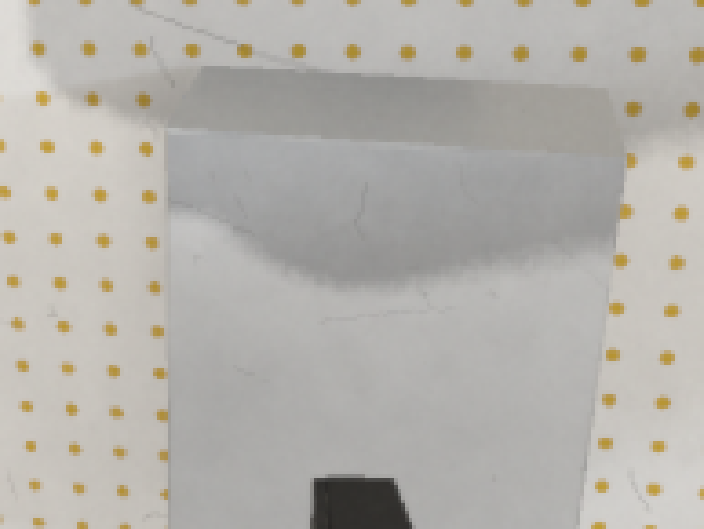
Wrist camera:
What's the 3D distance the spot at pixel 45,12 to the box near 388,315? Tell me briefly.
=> 9.1 cm or so.
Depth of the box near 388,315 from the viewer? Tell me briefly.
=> Roughly 23.8 cm from the viewpoint.
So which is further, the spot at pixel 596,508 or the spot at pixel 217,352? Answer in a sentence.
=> The spot at pixel 596,508 is farther.
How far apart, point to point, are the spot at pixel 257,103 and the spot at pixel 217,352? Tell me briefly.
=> 4.6 cm or so.
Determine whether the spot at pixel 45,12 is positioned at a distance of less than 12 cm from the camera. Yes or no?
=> No
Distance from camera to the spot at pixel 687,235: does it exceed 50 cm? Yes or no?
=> No
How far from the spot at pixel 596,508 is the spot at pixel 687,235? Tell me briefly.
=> About 6.6 cm apart.
